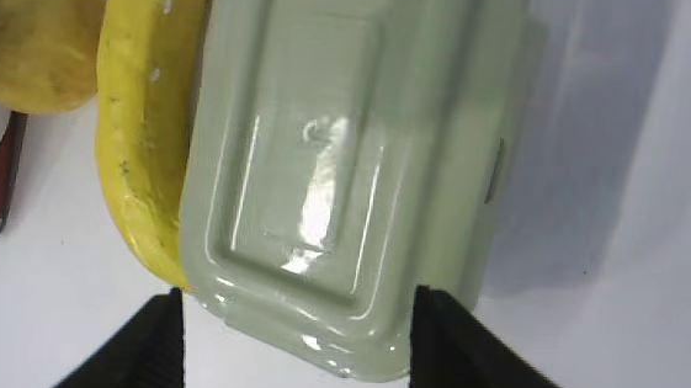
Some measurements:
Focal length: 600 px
Question: Please say whether the long yellow banana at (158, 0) lies to the right of the robot's hand. (yes/no)
Answer: no

Question: Would the long yellow banana remain out ahead of the end effector after it moves 210 mm forward? (yes/no)
Answer: no

Question: If I want the jaws centered on the long yellow banana vertically in the wrist view, how far up or down do I go (mm)?
Answer: 46 up

